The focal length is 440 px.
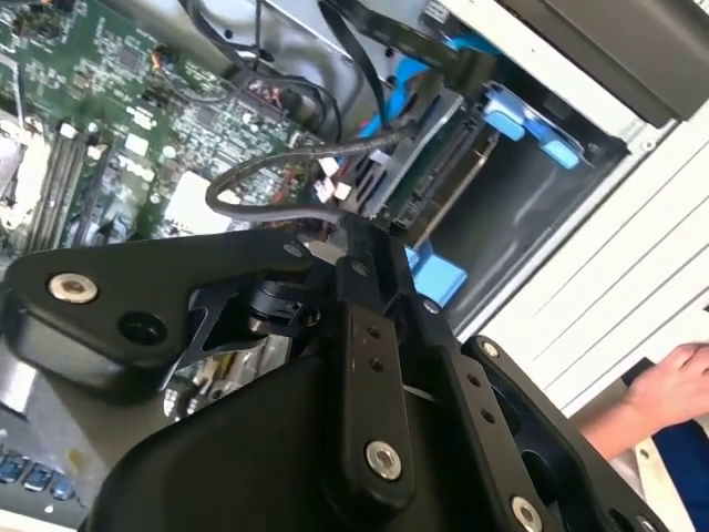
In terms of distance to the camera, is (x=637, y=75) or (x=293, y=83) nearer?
(x=637, y=75)

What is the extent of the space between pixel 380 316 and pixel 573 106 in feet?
0.399

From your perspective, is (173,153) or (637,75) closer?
(637,75)

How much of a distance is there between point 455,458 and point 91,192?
1.118 feet

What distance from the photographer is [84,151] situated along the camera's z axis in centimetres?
30.1

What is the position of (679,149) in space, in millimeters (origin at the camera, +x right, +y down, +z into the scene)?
(257, -91, 341)

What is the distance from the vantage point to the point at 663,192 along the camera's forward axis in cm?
35.8

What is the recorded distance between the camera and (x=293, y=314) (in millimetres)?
113

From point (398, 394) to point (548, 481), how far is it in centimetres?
4.3

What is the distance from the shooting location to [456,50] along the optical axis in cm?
13.8

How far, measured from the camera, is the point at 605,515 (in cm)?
7.8

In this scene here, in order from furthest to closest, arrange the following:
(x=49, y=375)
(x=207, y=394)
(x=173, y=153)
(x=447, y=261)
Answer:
(x=207, y=394)
(x=173, y=153)
(x=447, y=261)
(x=49, y=375)

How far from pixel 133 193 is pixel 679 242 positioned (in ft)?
1.507

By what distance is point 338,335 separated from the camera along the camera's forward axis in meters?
0.091

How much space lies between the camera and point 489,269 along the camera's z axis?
0.229 metres

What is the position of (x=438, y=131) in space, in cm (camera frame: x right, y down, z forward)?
(3.7, -5.8, 19.1)

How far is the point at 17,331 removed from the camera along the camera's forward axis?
6.5 cm

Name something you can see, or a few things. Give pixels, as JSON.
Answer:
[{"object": "thin black looped disk wire", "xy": [266, 160]}]
